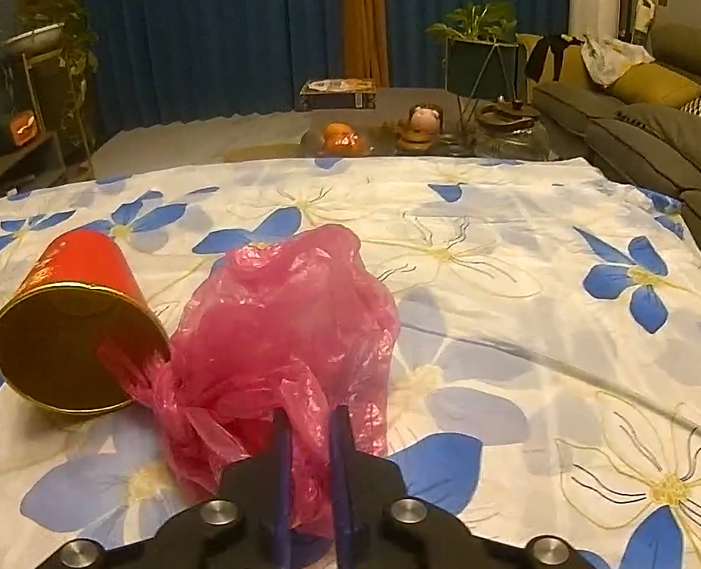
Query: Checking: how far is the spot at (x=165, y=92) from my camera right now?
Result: 105.6 in
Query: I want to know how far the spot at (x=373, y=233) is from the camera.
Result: 11.5 in
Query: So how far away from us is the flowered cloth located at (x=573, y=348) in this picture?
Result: 8.1 in
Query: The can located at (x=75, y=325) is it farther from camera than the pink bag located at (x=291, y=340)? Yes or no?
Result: Yes
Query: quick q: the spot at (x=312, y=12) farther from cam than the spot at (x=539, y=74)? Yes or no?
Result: Yes
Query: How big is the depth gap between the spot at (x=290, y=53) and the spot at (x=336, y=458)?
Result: 100.0 in
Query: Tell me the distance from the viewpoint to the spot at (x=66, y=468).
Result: 5.9 in
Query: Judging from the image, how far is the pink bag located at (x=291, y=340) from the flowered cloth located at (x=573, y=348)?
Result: 5.8 in
